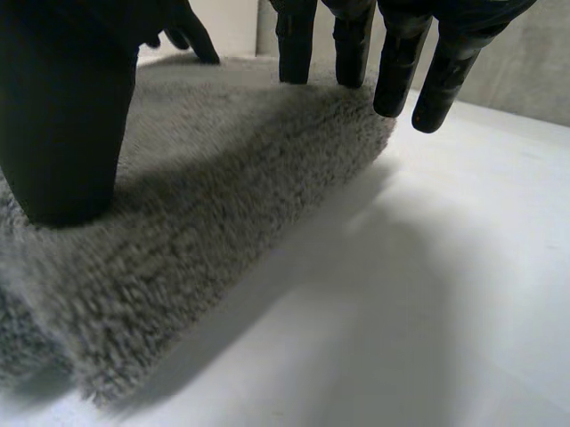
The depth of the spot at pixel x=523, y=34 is 51.4 centimeters.
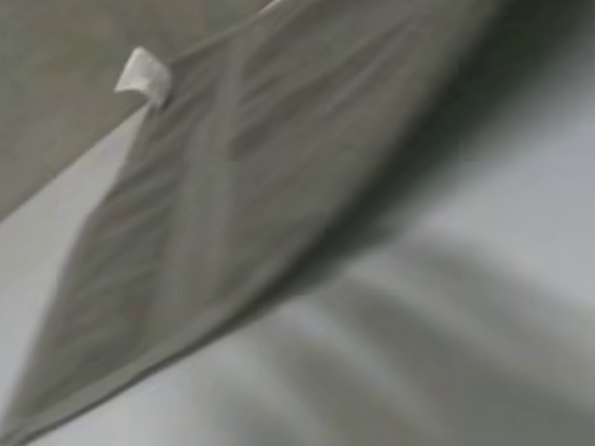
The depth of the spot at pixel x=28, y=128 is 62.2 centimeters.
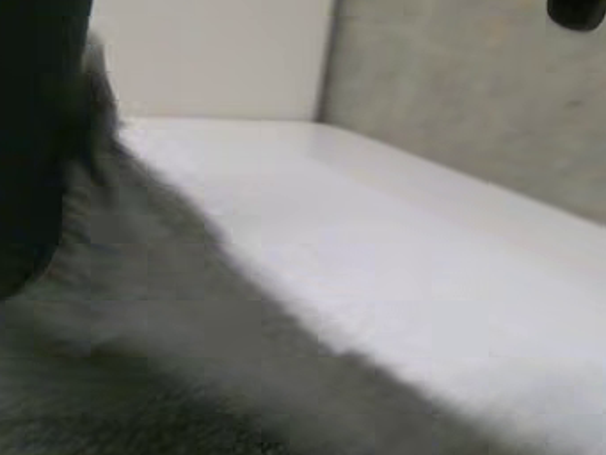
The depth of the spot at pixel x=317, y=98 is 89.1 centimeters.
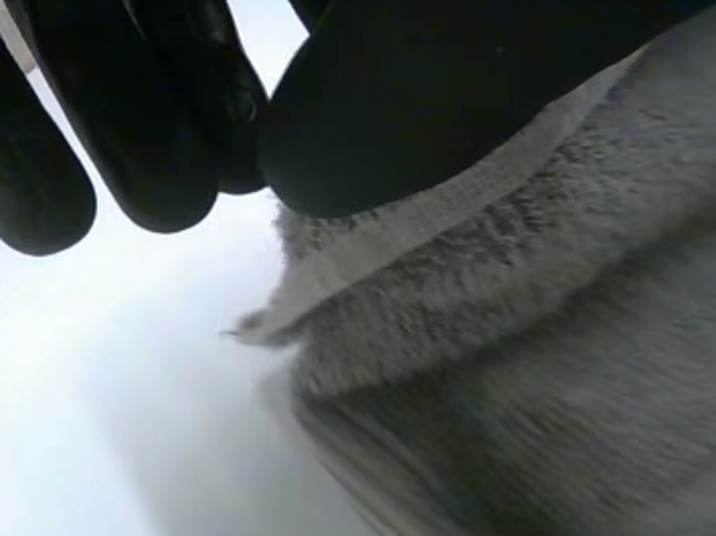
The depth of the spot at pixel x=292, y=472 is 23.5 centimeters.
